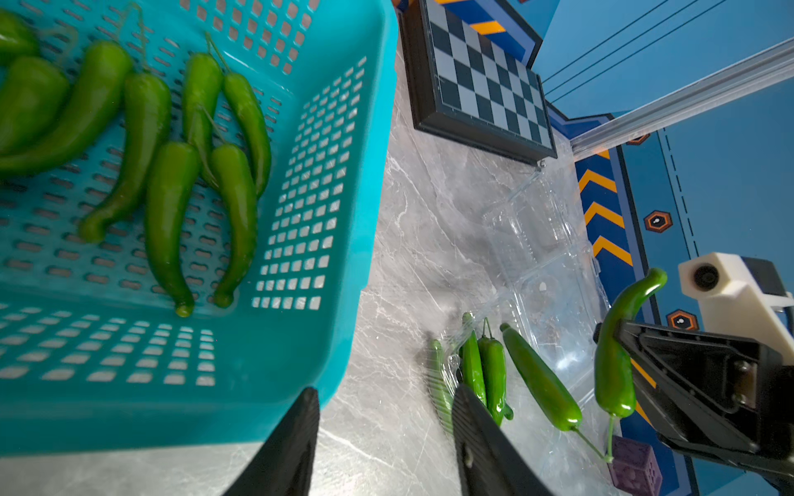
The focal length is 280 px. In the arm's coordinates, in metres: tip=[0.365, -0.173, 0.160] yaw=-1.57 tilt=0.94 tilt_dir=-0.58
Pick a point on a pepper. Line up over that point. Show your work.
Pepper: pixel (178, 164)
Going straight down, the gripper lands at: (336, 383)
Offset right in the picture: about -0.076 m
Offset up in the picture: about 0.112 m
Picture right, in the arm's axes = (cos(yaw), sin(yaw)) = (cos(-1.57), sin(-1.57)) = (0.001, -1.000)
Picture up, in the arm's axes = (-sin(yaw), cos(yaw)) = (1.000, 0.001)
Move = offset right * picture right + offset up * picture up = -0.076 * (0.001, -1.000) + 0.112 * (1.000, 0.001) = (0.112, 0.076) m
New position = tip + move = (0.365, -0.173) + (0.112, 0.076) = (0.477, -0.097) m
Distance to move = sqrt(0.112^2 + 0.076^2) = 0.135 m
Lined up to begin with (within 0.02 m)? 0.135 >= 0.02, so no
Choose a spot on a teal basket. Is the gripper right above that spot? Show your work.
Teal basket: pixel (117, 374)
Going straight down, the gripper lands at: (336, 383)
Offset right in the picture: about -0.077 m
Offset up in the picture: about 0.008 m
Picture right, in the arm's axes = (cos(yaw), sin(yaw)) = (cos(-1.57), sin(-1.57)) = (0.001, -1.000)
Picture up, in the arm's axes = (-sin(yaw), cos(yaw)) = (1.000, 0.001)
Move = offset right * picture right + offset up * picture up = -0.077 * (0.001, -1.000) + 0.008 * (1.000, 0.001) = (0.008, 0.077) m
New position = tip + move = (0.365, -0.173) + (0.008, 0.077) = (0.373, -0.096) m
Distance to move = sqrt(0.008^2 + 0.077^2) = 0.077 m
Lined up (within 0.02 m)? 0.077 >= 0.02, so no
